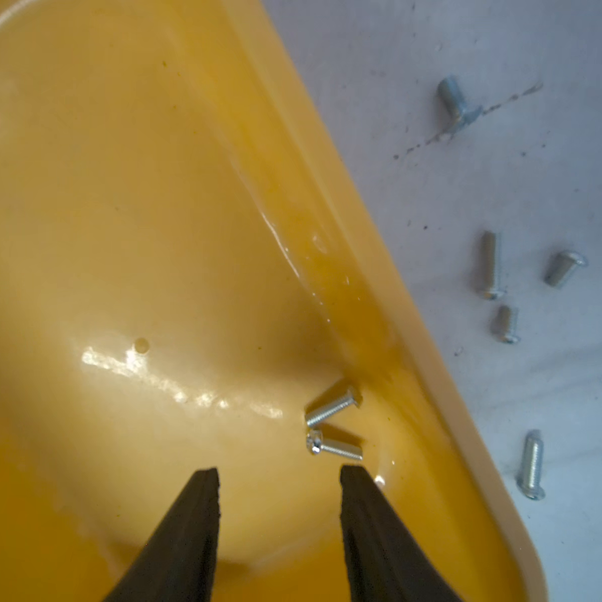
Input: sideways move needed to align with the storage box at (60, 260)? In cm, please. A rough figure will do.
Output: It's 8 centimeters to the left.
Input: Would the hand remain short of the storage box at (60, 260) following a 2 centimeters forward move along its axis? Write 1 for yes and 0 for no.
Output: 1
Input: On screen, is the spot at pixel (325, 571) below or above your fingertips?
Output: In the photo, the spot at pixel (325, 571) is below the fingertips.
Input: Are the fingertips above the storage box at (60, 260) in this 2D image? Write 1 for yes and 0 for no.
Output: 0.
